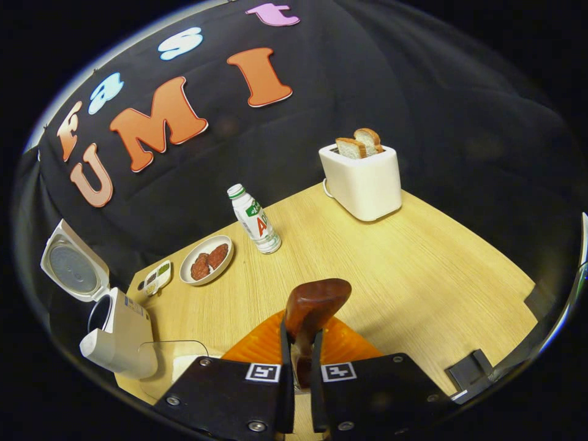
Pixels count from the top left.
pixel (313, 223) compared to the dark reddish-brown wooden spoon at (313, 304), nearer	the dark reddish-brown wooden spoon at (313, 304)
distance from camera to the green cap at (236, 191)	399 millimetres
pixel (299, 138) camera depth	663 millimetres
